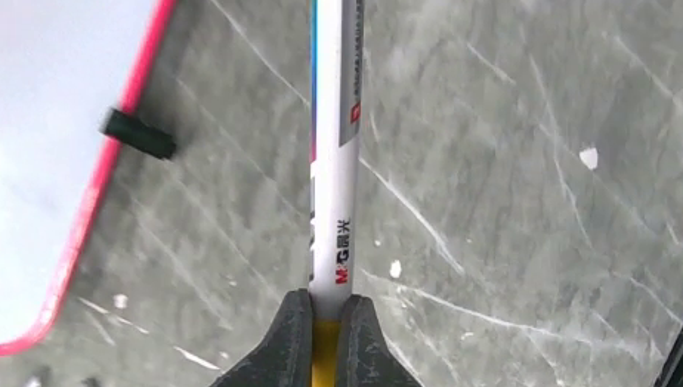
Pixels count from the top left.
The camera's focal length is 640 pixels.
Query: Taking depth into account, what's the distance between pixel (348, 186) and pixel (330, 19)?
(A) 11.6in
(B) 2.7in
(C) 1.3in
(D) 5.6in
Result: C
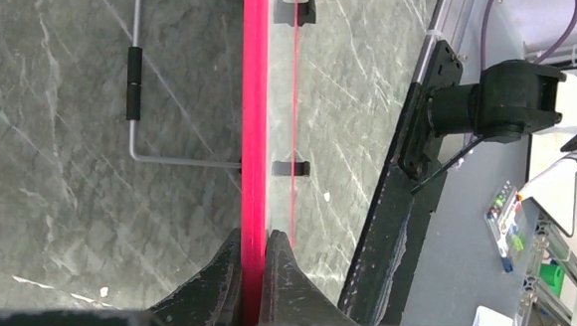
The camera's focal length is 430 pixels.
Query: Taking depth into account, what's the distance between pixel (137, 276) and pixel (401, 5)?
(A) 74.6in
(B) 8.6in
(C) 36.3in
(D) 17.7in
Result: D
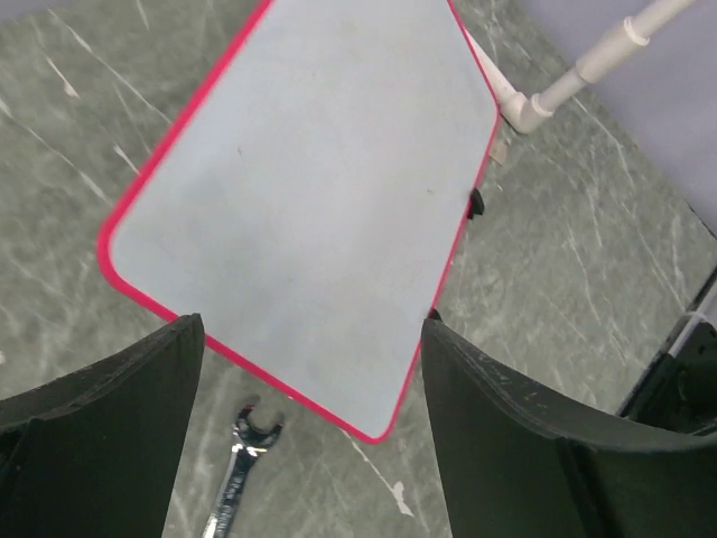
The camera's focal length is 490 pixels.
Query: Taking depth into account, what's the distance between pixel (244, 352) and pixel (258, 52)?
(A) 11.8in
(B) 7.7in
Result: B
